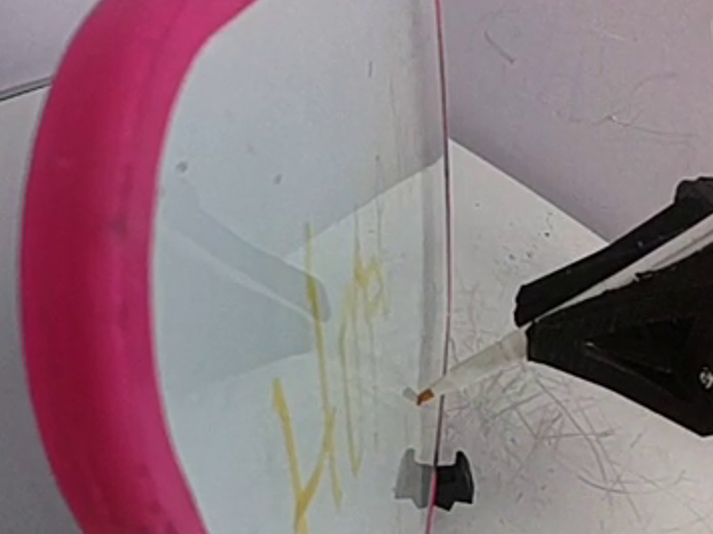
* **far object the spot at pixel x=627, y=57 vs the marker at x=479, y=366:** spot at pixel x=627, y=57
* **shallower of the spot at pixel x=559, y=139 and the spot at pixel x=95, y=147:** spot at pixel x=95, y=147
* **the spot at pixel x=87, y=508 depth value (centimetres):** 4.0
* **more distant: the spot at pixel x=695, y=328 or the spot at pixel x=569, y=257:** spot at pixel x=569, y=257
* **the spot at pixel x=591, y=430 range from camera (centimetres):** 46.2
